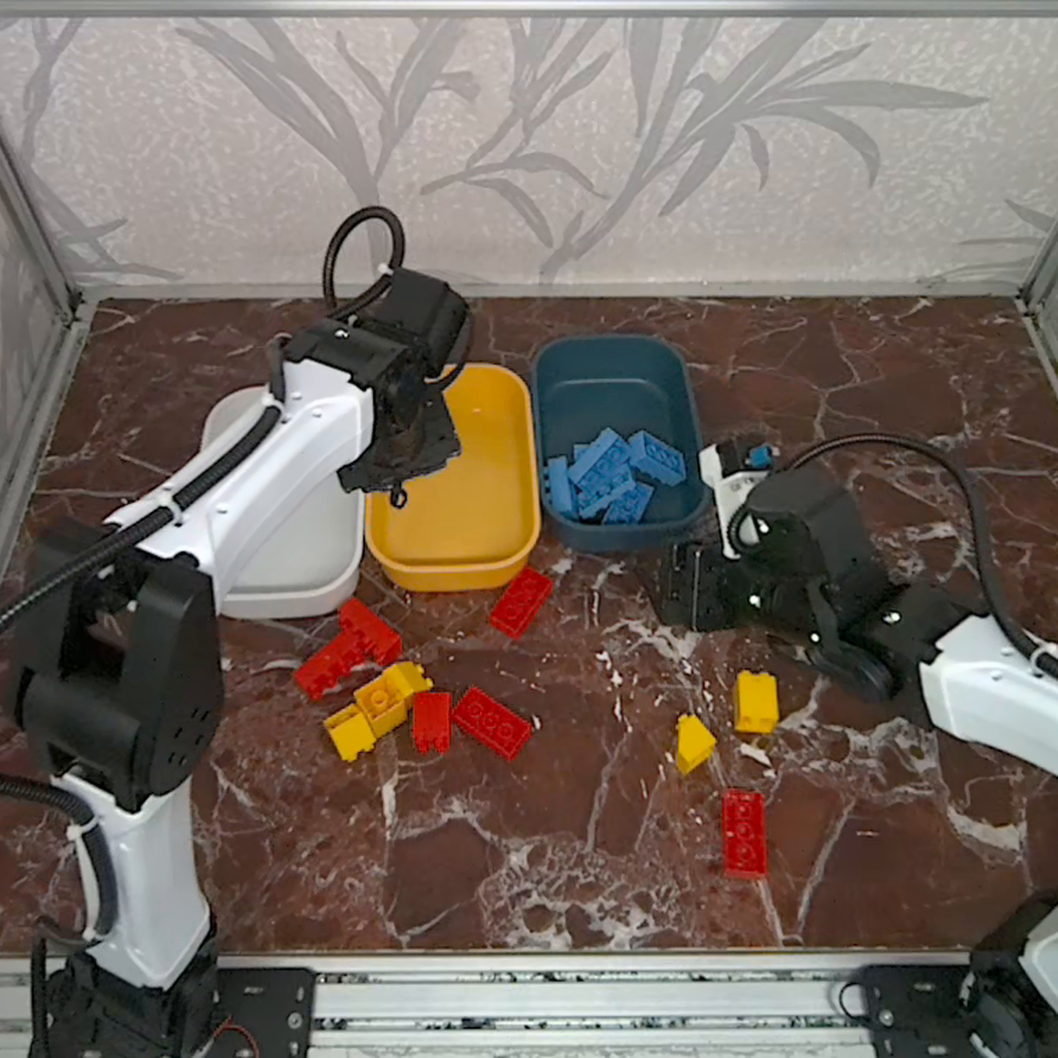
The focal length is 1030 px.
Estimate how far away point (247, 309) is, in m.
1.227
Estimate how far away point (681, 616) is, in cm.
76.6
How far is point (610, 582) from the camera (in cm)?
99.1
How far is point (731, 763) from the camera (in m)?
0.877
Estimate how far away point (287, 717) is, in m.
0.904
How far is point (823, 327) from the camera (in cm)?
120.2
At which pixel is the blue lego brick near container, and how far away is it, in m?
(645, 451), 1.016 m
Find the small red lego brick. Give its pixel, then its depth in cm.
(433, 719), 87.6 cm
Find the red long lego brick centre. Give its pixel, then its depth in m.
(479, 713), 0.889 m
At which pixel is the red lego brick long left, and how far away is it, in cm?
(323, 671), 90.3 cm
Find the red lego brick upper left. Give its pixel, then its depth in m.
(364, 638), 0.919 m
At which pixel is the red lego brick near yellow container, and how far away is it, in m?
(531, 589), 0.961 m
